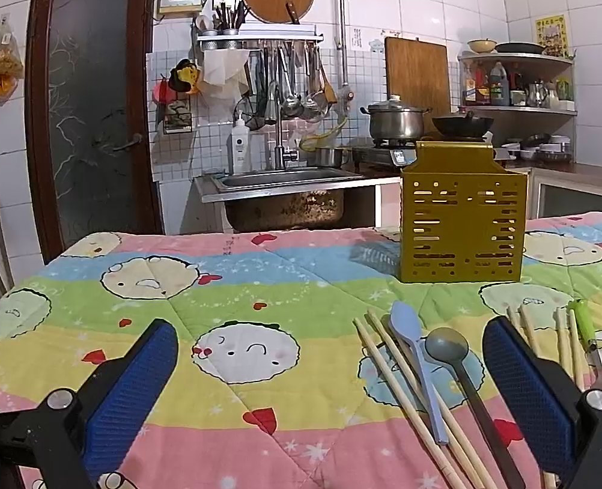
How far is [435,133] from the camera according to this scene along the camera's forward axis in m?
1.776

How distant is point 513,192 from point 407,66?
173.9cm

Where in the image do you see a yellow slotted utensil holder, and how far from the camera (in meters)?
[464,221], 0.395 meters

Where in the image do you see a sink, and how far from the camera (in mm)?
(280, 191), 1178 mm

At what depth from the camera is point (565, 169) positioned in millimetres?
1448

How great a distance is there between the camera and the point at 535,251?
462 millimetres

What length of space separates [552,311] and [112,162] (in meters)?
1.720

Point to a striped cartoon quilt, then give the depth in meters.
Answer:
(220, 293), 0.414 meters

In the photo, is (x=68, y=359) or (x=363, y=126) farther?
(x=363, y=126)

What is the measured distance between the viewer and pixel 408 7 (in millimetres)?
1742

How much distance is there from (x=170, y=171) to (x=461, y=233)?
1483 mm

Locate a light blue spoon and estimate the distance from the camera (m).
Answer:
[416,359], 0.271 m

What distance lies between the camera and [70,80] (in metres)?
1.355

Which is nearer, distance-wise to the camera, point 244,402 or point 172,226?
point 244,402

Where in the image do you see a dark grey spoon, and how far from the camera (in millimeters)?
(473, 395), 224 millimeters

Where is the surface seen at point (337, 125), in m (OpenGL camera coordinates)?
(0.176, 0.584, -1.763)

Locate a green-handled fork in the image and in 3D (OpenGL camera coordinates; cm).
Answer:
(587,335), at (25.3, -8.8, -25.3)

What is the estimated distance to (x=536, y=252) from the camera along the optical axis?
1.504ft

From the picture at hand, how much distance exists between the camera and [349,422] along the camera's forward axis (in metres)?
0.221

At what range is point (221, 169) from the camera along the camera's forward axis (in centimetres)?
168.3

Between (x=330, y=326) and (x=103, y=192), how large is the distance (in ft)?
5.172

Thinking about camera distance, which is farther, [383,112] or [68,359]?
[383,112]

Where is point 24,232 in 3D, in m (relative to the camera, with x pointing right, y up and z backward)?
(-1.362, 0.029, -1.452)
